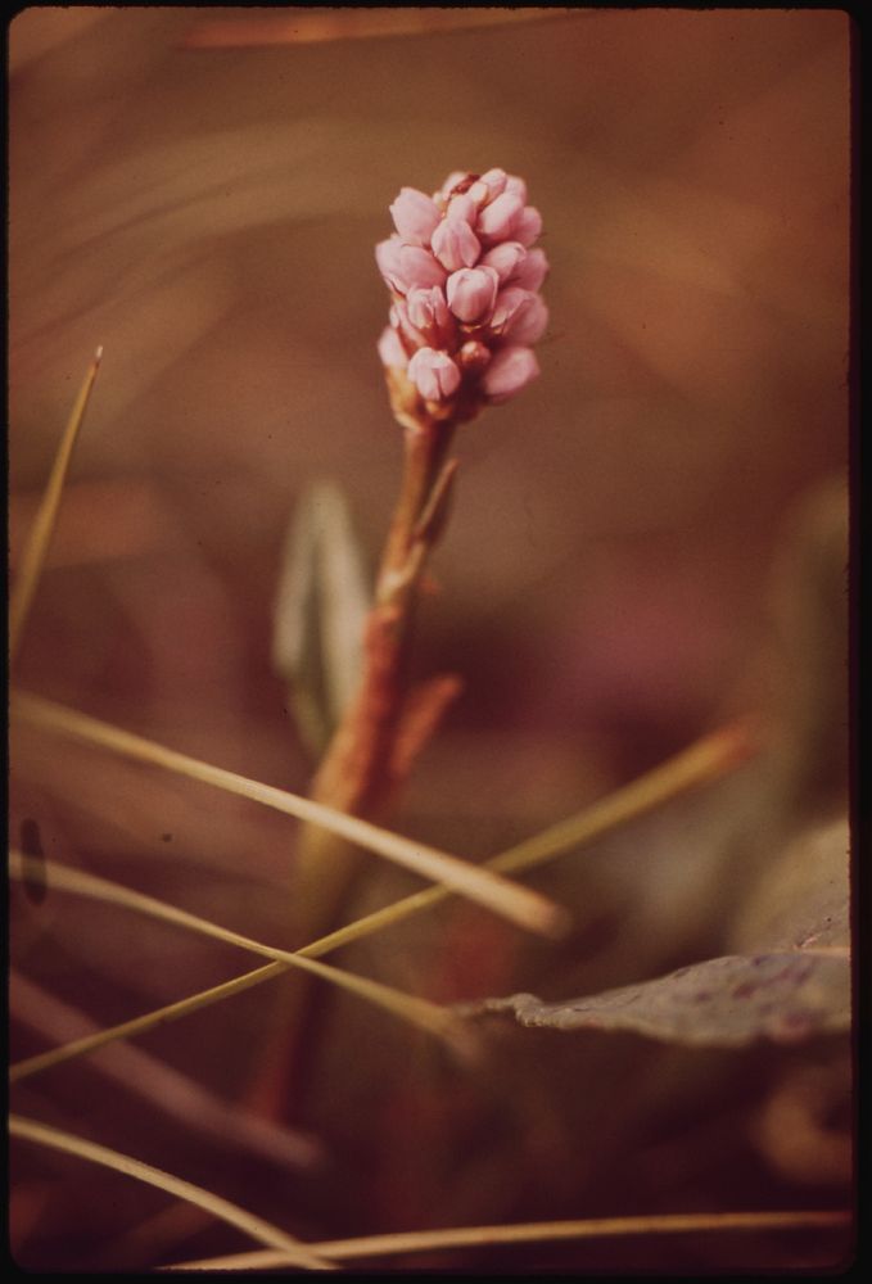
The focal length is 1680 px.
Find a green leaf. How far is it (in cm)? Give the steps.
Position in the image: (708, 1000)
Edges: (461, 1012), (846, 993)
Apparent size = sqrt((846 - 461)^2 + (1012 - 993)^2) = 385 px
Physical size ≈ 3.3 cm
Depth = focal length * physical size / apparent size = 1680 * 3.3 / 385 = 14.4 cm
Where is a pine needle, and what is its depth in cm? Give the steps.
Position in the image: (528, 1237)
Edges: (163, 1267), (846, 1216)
Apparent size = sqrt((846 - 163)^2 + (1267 - 1216)^2) = 685 px
Physical size ≈ 6.9 cm
Depth = focal length * physical size / apparent size = 1680 * 6.9 / 685 = 16.9 cm
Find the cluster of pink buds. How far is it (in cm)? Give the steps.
Position in the image: (462, 295)
Edges: (444, 419), (478, 175)
Apparent size = sqrt((478 - 444)^2 + (419 - 175)^2) = 246 px
Physical size ≈ 2.1 cm
Depth = focal length * physical size / apparent size = 1680 * 2.1 / 246 = 14.3 cm
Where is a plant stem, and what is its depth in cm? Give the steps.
Position in the image: (380, 682)
Edges: (311, 936), (442, 424)
Apparent size = sqrt((442 - 311)^2 + (936 - 424)^2) = 528 px
Physical size ≈ 5.1 cm
Depth = focal length * physical size / apparent size = 1680 * 5.1 / 528 = 16.2 cm
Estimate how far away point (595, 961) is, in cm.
19.9
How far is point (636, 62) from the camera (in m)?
0.226
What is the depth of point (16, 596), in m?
0.180
